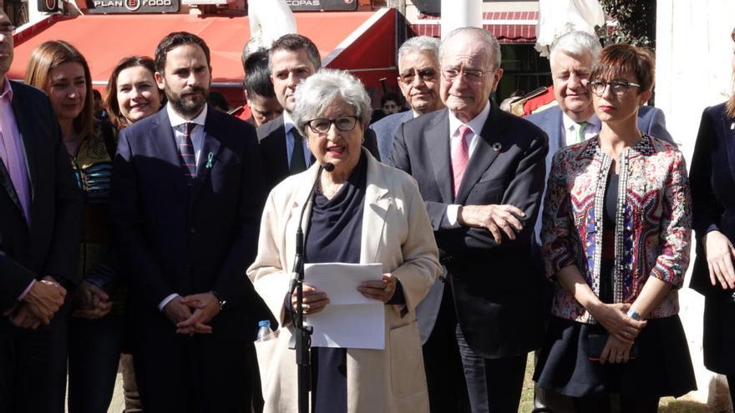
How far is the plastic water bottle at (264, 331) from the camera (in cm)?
437.5
